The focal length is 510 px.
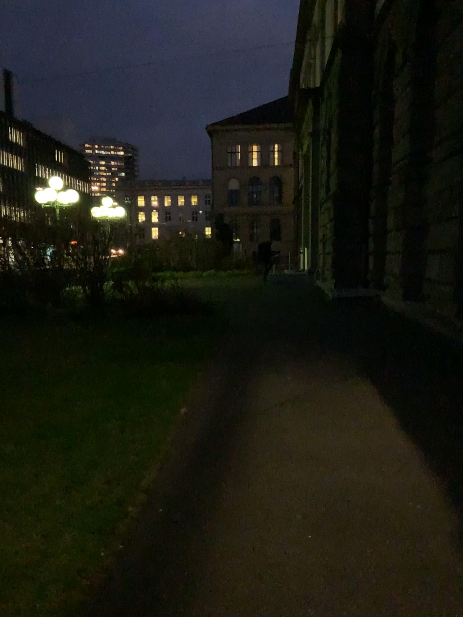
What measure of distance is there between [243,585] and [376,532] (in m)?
0.77

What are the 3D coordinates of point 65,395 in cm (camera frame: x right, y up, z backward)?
(-158, -89, -488)

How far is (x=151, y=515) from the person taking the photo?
2.82 m

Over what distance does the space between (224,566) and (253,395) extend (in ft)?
8.52

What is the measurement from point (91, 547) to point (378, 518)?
1.49 m

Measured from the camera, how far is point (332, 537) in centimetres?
257

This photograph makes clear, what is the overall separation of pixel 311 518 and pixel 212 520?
1.75ft

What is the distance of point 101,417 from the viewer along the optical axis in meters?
4.36

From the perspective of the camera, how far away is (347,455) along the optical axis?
11.6 feet

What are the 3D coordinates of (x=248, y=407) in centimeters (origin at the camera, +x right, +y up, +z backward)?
(16, -95, -462)

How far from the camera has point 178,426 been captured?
4.19 meters

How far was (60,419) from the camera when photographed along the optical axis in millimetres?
4273

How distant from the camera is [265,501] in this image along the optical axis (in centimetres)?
295

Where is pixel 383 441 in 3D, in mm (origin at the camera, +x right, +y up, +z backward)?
(1123, -1024, -3756)

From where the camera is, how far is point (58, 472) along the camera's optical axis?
3.32 meters

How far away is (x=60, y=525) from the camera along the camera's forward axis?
270 centimetres
